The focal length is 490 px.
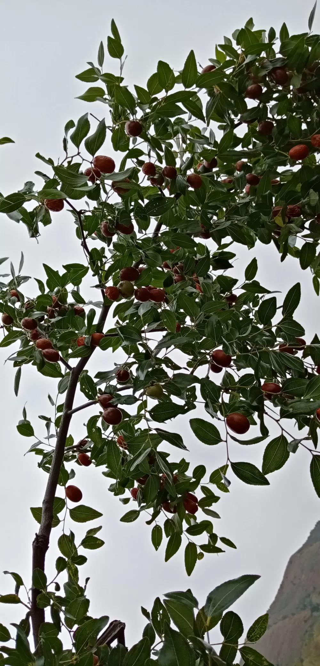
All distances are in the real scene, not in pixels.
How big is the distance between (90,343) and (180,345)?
0.50 feet

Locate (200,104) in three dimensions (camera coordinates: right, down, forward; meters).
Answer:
(0.07, -0.42, 0.89)

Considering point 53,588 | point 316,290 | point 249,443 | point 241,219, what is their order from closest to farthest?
1. point 249,443
2. point 241,219
3. point 316,290
4. point 53,588

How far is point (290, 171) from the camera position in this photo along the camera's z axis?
1.05 m

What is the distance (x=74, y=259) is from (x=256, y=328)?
1.32 m

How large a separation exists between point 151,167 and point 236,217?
0.57ft

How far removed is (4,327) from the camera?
93 cm

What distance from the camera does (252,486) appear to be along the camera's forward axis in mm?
1742

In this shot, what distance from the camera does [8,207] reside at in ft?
2.45

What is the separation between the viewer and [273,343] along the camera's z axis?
83 cm

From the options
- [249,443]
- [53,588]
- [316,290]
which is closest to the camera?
[249,443]

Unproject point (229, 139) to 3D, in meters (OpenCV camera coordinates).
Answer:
(0.12, -0.32, 0.81)

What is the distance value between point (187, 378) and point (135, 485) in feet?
1.84

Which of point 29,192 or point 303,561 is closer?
point 29,192

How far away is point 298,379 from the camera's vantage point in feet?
2.32

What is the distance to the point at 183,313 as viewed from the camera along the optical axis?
0.94m

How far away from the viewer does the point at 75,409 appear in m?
0.88

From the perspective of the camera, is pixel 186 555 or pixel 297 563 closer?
pixel 186 555

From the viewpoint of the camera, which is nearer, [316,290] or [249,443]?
[249,443]

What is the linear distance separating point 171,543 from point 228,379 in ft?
1.04

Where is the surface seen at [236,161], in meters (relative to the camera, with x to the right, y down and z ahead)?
(0.13, -0.30, 0.86)

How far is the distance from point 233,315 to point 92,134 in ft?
1.21

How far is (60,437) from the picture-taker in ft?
2.84
